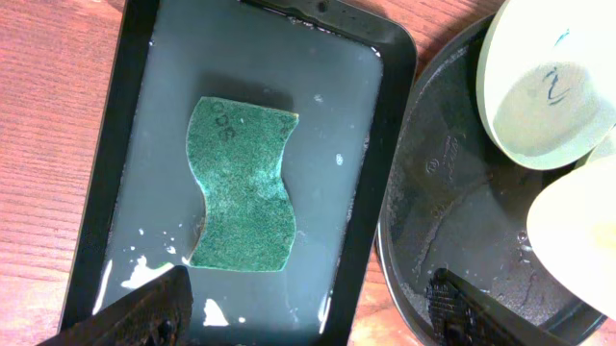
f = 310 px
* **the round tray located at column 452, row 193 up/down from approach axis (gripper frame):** 72mm down
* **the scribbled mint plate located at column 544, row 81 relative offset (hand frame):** 221mm right, 22mm up and 231mm forward
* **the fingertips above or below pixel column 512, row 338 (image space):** Above
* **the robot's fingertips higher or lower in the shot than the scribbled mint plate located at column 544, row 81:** Lower
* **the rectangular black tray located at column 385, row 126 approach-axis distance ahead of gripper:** 168mm
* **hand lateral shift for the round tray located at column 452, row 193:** 133mm right
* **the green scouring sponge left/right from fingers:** 46mm left
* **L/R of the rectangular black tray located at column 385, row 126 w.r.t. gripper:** Right
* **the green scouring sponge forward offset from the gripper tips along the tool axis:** 117mm
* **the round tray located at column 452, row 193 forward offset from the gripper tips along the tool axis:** 182mm
